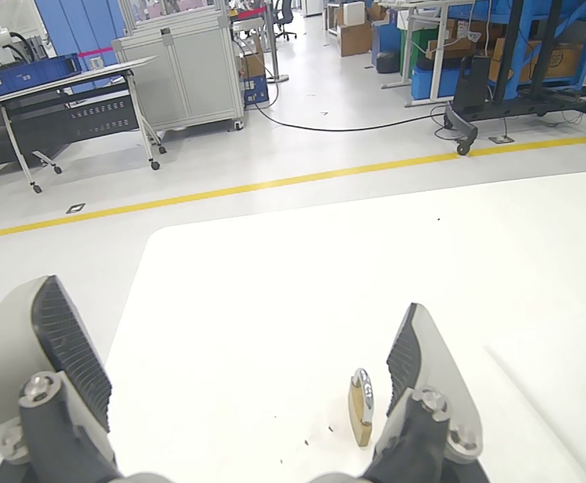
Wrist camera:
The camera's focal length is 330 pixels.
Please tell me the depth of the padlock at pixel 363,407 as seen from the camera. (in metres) 0.23 metres
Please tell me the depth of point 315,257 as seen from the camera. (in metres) 0.43 metres
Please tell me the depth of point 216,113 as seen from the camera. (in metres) 3.06 metres
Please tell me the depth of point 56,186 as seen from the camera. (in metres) 2.53 metres
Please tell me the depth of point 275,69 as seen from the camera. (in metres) 4.47 metres
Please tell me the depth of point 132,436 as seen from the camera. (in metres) 0.26 metres
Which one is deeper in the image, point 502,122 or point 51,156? point 51,156
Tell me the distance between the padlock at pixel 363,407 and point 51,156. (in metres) 3.92 metres
